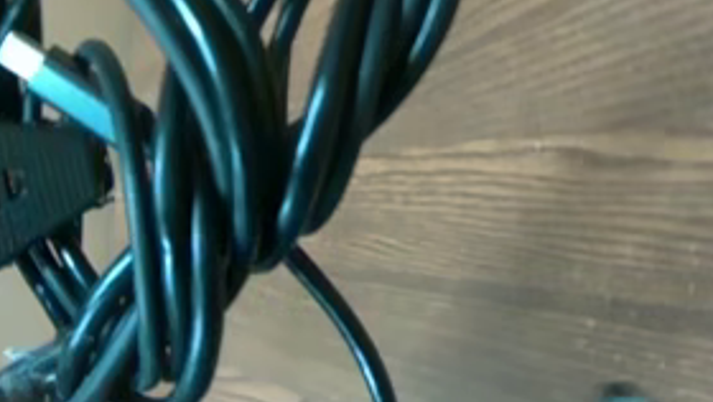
> Could you estimate how far the surface at column 202, row 108 is from the camera? In m, please.
0.121 meters
> Tell me the distance from the viewpoint to the surface at column 457, row 110. In m, please.
0.461 meters
> Which of the surface at column 431, row 120 and the surface at column 245, row 118 is at the greater distance from the camera?
the surface at column 431, row 120
> The surface at column 691, row 169 closer than the surface at column 261, row 136? Answer yes or no.
no
> depth of the surface at column 683, row 385
In m, please.
0.337 meters
> Between the surface at column 245, row 118 and the surface at column 261, row 136, how far is it? In m, please.
0.004 meters
